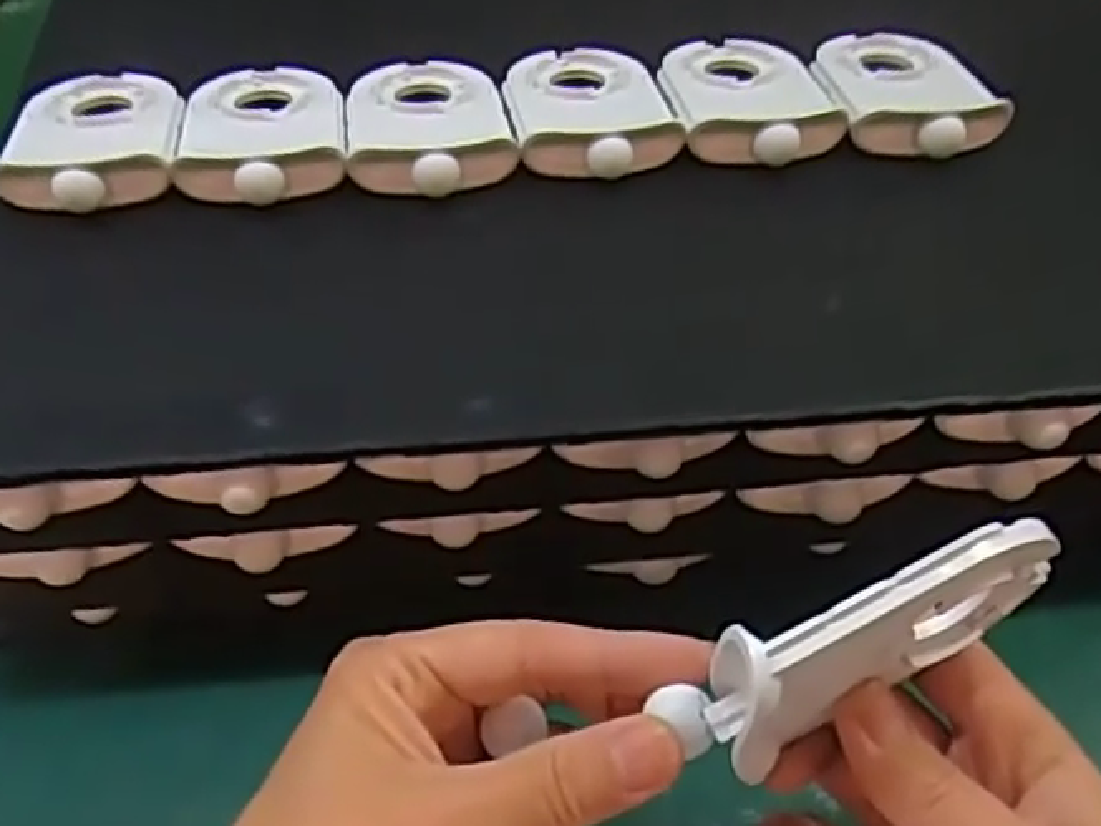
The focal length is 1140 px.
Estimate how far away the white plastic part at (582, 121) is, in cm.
42.0
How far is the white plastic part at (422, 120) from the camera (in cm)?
41.0
